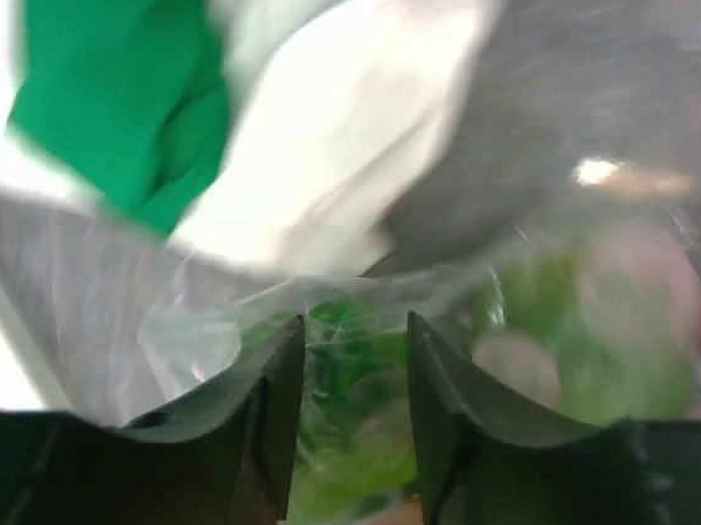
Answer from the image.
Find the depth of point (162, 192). Point (162, 192) sits about 22.8cm away.
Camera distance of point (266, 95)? I'd say 20.6cm.
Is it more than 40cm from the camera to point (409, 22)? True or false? false
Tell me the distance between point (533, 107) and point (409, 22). Straight line: 6.1cm.
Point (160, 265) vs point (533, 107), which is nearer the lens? I'd say point (533, 107).
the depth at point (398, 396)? 20.9cm or so.
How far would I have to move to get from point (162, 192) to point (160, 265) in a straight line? About 4.9cm, straight-line.
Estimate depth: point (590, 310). The camera is 19.7cm from point (590, 310).
